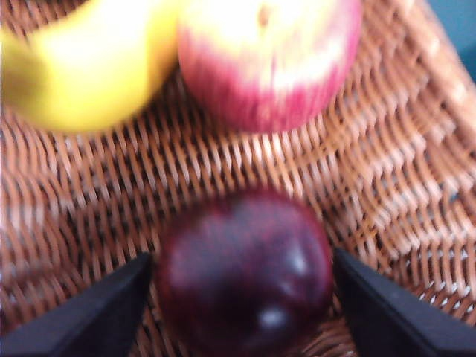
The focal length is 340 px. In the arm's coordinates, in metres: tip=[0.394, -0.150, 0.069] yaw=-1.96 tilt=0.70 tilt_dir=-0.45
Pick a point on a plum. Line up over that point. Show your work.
Plum: at (245, 282)
Going straight down, the gripper lands at: (246, 260)
Offset right in the image ≈ -0.002 m
Offset up in the image ≈ -0.009 m
Image right, in the arm's axes = (cos(yaw), sin(yaw)) = (cos(-1.96), sin(-1.96)) = (-0.379, -0.925)
Image up, in the arm's axes = (-sin(yaw), cos(yaw)) = (0.925, -0.379)
Move = offset right * image right + offset up * image up = -0.002 * (-0.379, -0.925) + (-0.009) * (0.925, -0.379) = (-0.008, 0.005) m
New position = tip + move = (0.394, -0.150) + (-0.008, 0.005) = (0.386, -0.145) m
Distance to move = sqrt((-0.008)^2 + 0.005^2) = 0.009 m
Lined up before the move (within 0.02 m)? 0.009 < 0.02, so yes
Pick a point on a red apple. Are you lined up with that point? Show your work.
Red apple: at (268, 60)
Going straight down, the gripper lands at: (246, 260)
Offset right in the image ≈ 0.006 m
Offset up in the image ≈ 0.060 m
Image right, in the arm's axes = (cos(yaw), sin(yaw)) = (cos(-1.96), sin(-1.96)) = (-0.379, -0.925)
Image up, in the arm's axes = (-sin(yaw), cos(yaw)) = (0.925, -0.379)
Move = offset right * image right + offset up * image up = 0.006 * (-0.379, -0.925) + 0.060 * (0.925, -0.379) = (0.053, -0.028) m
New position = tip + move = (0.394, -0.150) + (0.053, -0.028) = (0.447, -0.178) m
Distance to move = sqrt(0.053^2 + (-0.028)^2) = 0.060 m
Lined up (within 0.02 m)? 0.060 >= 0.02, so no
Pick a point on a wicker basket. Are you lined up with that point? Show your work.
Wicker basket: at (387, 164)
Going straight down, the gripper lands at: (246, 260)
Offset right in the image ≈ 0.063 m
Offset up in the image ≈ 0.042 m
Image right, in the arm's axes = (cos(yaw), sin(yaw)) = (cos(-1.96), sin(-1.96)) = (-0.379, -0.925)
Image up, in the arm's axes = (-sin(yaw), cos(yaw)) = (0.925, -0.379)
Move = offset right * image right + offset up * image up = 0.063 * (-0.379, -0.925) + 0.042 * (0.925, -0.379) = (0.015, -0.074) m
New position = tip + move = (0.394, -0.150) + (0.015, -0.074) = (0.409, -0.224) m
Distance to move = sqrt(0.015^2 + (-0.074)^2) = 0.076 m
Lined up (within 0.02 m)? 0.076 >= 0.02, so no
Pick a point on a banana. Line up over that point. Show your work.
Banana: at (90, 67)
Going straight down, the gripper lands at: (246, 260)
Offset right in the image ≈ -0.052 m
Offset up in the image ≈ 0.058 m
Image right, in the arm's axes = (cos(yaw), sin(yaw)) = (cos(-1.96), sin(-1.96)) = (-0.379, -0.925)
Image up, in the arm's axes = (-sin(yaw), cos(yaw)) = (0.925, -0.379)
Move = offset right * image right + offset up * image up = -0.052 * (-0.379, -0.925) + 0.058 * (0.925, -0.379) = (0.073, 0.026) m
New position = tip + move = (0.394, -0.150) + (0.073, 0.026) = (0.467, -0.124) m
Distance to move = sqrt(0.073^2 + 0.026^2) = 0.077 m
Lined up before the move (within 0.02 m)? 0.077 >= 0.02, so no
